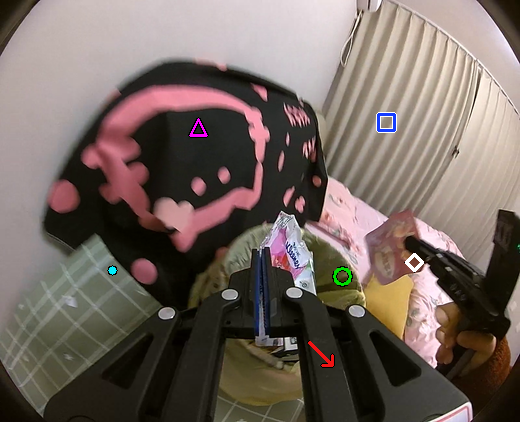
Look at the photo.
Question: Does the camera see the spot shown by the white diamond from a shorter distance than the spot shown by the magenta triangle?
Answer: Yep.

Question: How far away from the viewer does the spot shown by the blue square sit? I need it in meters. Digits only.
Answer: 1.449

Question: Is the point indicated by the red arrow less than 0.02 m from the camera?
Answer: Nope.

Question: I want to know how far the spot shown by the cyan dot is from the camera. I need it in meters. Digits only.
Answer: 0.180

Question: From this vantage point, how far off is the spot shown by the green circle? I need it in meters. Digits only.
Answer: 0.290

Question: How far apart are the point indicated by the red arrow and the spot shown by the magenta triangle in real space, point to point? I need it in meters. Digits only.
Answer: 0.261

